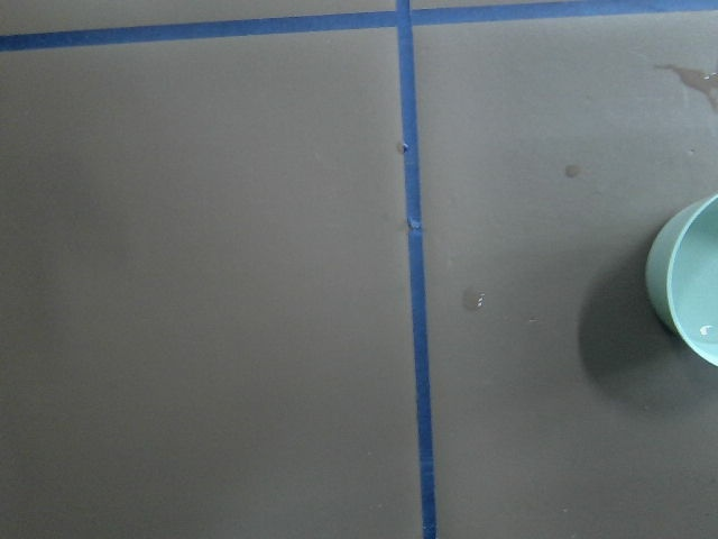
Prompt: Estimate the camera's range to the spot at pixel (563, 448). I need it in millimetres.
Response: 359 millimetres.

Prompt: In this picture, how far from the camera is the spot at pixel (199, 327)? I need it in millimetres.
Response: 344 millimetres.

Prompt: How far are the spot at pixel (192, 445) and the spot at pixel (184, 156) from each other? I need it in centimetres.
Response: 19 centimetres.

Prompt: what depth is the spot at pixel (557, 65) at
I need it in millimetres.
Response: 337 millimetres.

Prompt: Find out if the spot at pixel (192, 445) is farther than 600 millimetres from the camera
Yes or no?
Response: No.

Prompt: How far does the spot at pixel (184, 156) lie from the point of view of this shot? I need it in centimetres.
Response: 33 centimetres.

